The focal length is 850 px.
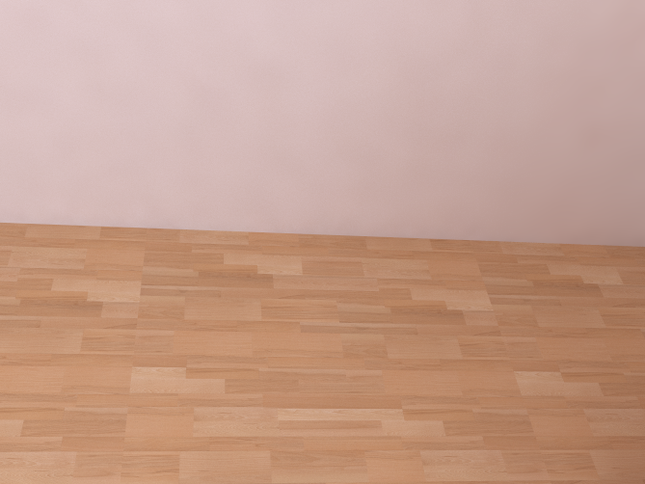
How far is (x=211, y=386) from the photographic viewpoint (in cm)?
172

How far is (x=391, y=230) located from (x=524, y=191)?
1.12 ft

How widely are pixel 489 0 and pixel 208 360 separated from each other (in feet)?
3.11

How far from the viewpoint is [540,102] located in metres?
1.95

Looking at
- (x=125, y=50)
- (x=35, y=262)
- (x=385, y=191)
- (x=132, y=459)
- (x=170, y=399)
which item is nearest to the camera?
(x=132, y=459)

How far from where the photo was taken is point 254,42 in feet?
5.92

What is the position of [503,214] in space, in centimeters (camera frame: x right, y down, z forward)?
(46, -7, 215)

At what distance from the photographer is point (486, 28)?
71.9 inches

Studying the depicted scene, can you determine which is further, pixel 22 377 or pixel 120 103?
pixel 120 103

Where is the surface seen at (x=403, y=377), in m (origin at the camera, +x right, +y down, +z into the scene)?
(0.17, 0.29, 1.80)

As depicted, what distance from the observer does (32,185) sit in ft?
6.51

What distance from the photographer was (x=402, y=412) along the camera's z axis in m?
1.72

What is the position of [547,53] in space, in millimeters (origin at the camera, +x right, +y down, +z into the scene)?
(491, -411, 1877)

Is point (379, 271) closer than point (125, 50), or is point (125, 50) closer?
point (125, 50)

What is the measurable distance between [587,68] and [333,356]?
2.80 ft

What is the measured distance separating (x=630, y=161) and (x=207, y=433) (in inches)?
47.7

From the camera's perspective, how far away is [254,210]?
208cm

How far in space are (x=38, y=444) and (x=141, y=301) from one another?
421 millimetres

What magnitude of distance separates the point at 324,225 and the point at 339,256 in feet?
0.32

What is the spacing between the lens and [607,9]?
1822mm

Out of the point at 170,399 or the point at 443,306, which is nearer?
the point at 170,399

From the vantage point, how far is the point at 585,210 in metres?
2.17

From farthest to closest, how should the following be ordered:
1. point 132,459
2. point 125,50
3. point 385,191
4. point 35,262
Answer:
1. point 385,191
2. point 35,262
3. point 125,50
4. point 132,459
